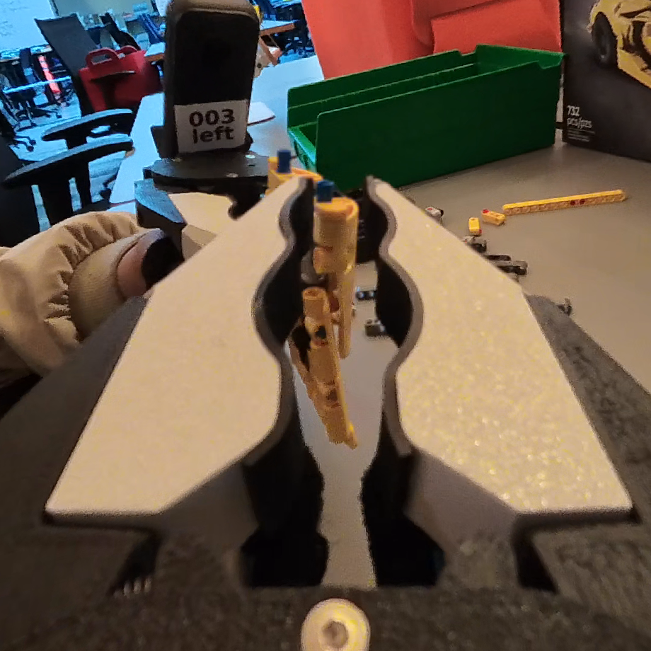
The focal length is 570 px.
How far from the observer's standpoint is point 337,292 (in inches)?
6.51

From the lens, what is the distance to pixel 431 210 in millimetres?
503

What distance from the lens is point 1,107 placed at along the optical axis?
385.9cm

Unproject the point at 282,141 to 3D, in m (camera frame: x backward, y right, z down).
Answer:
(-0.904, -0.067, -0.311)

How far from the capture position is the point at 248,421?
0.253 feet

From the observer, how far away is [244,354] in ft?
0.28

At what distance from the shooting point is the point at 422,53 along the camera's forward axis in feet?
2.50

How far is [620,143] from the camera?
21.67 inches

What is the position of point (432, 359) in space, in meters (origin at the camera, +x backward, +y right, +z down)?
(-0.084, 0.016, 0.004)

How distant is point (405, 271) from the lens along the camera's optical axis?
101mm

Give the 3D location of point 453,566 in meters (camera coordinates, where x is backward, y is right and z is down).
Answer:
(-0.062, 0.013, 0.023)

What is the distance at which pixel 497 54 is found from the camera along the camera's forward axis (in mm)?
693
